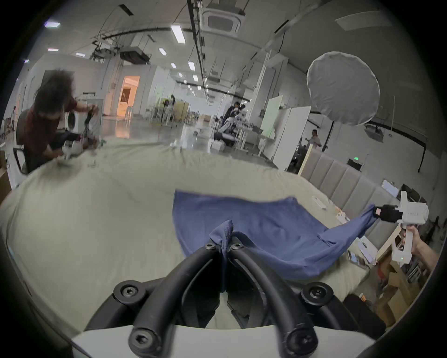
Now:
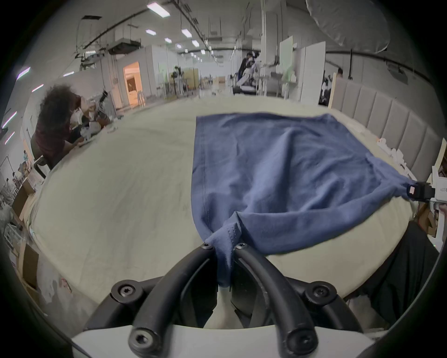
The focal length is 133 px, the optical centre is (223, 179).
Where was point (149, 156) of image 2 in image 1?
[130, 237]
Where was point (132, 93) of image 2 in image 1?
[122, 104]
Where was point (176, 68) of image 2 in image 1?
[171, 97]
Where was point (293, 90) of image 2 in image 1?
[269, 146]
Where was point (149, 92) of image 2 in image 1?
[138, 110]
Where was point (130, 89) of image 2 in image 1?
[122, 99]
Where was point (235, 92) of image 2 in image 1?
[215, 138]
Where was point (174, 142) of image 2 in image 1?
[152, 226]
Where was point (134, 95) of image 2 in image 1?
[124, 107]
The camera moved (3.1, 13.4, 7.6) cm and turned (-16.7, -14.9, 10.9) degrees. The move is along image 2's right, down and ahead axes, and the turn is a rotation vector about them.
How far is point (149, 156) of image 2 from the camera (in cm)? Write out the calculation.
In image 1: (130, 237)
Lens distortion: too large to triangulate
Depth by eye ≈ 24.3 cm
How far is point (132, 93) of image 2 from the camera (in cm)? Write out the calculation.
In image 1: (122, 104)
Lens distortion: too large to triangulate
Depth by eye ≈ 482.1 cm
